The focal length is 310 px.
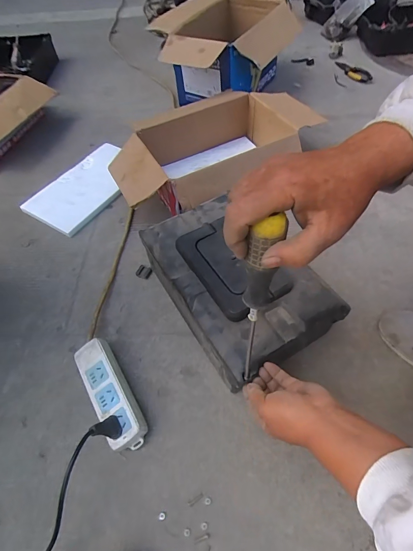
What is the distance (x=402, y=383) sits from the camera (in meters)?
0.492

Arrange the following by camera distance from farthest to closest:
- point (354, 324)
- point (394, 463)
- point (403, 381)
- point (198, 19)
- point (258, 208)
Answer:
point (198, 19)
point (354, 324)
point (403, 381)
point (394, 463)
point (258, 208)

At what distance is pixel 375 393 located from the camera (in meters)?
0.484

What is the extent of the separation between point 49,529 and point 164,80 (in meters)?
1.275

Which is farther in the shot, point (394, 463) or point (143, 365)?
point (143, 365)

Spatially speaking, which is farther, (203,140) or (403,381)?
(203,140)

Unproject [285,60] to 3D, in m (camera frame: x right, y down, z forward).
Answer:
(0.293, -0.797, 1.139)

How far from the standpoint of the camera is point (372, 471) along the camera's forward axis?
248 mm

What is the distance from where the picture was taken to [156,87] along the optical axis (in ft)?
3.565

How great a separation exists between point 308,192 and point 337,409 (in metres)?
0.230

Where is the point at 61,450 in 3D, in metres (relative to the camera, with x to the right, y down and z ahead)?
(-0.220, 0.265, 0.466)

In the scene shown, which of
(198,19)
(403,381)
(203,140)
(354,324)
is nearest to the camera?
(403,381)

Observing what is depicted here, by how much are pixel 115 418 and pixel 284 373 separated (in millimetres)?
252

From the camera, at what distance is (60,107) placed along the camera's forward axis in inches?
41.73

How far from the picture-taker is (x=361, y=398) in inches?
18.82

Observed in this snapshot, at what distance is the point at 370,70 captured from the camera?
106.9cm

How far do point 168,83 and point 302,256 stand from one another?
3.699ft

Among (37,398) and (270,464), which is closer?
(270,464)

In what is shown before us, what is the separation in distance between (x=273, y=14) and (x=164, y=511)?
1.206 m

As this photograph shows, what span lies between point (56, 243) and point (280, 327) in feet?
1.797

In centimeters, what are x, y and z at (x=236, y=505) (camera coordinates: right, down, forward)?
(4.1, 31.1, 41.6)

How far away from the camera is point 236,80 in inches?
35.86

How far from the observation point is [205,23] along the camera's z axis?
3.321ft
